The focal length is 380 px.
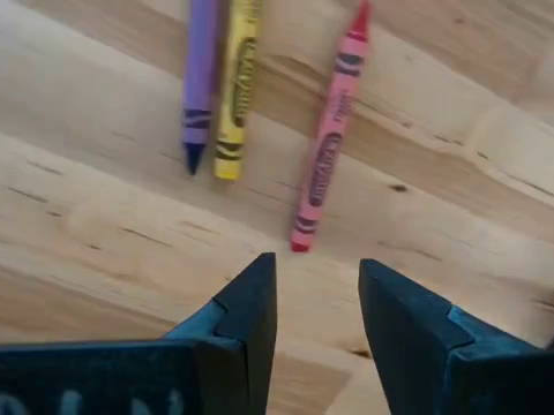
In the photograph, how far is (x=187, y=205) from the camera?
0.151 metres

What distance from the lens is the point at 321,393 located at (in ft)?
0.649

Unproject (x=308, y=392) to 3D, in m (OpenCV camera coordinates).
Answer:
(0.017, 0.098, 0.197)

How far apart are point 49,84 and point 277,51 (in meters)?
0.079

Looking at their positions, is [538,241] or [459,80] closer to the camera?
[459,80]

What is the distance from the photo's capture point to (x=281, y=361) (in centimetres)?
18.7

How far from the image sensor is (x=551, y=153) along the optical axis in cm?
14.7

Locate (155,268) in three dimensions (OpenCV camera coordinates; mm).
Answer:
(-52, 26, 162)

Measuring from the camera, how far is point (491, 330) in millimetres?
65

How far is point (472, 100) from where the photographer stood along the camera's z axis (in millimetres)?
137

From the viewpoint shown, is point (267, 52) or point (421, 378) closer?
point (421, 378)

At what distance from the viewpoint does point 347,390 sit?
0.649ft

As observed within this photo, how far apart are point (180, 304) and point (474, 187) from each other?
0.450ft

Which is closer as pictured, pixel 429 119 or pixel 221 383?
pixel 221 383

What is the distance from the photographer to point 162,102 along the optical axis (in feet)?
0.439

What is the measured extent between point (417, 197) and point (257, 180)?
0.216 ft

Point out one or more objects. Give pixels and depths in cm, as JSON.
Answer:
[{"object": "purple crayon", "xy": [196, 80], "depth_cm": 12.5}, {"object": "yellow crayon", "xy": [237, 85], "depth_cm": 12.5}, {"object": "pink crayon", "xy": [328, 131], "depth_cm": 13.3}]

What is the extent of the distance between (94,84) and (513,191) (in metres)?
0.168
